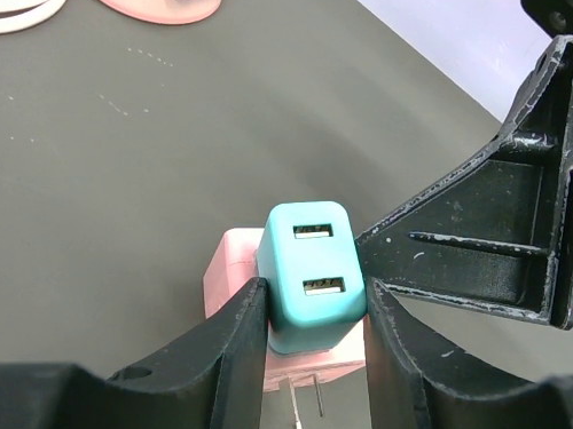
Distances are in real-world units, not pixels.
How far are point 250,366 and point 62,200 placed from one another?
164 millimetres

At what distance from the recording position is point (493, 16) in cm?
39.8

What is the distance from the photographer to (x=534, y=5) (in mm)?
198

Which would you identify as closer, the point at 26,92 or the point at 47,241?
the point at 47,241

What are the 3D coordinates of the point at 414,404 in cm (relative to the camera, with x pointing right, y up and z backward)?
(2.0, -2.9, -6.7)

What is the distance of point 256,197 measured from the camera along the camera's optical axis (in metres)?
0.26

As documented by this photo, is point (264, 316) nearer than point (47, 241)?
Yes

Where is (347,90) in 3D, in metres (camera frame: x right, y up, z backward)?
(0.047, 0.093, -0.339)

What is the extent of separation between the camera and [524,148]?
15.4 centimetres

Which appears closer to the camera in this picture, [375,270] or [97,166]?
[375,270]

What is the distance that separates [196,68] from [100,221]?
4.99 inches

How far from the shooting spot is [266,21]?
1.136 feet

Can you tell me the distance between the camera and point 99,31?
0.940ft

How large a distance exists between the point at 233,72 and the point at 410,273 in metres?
0.20

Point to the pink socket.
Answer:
(228,283)

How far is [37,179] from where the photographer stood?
0.23 metres

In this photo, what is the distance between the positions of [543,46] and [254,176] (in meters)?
0.30

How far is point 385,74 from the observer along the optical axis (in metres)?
0.36

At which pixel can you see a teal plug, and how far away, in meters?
(309, 278), 0.128 meters
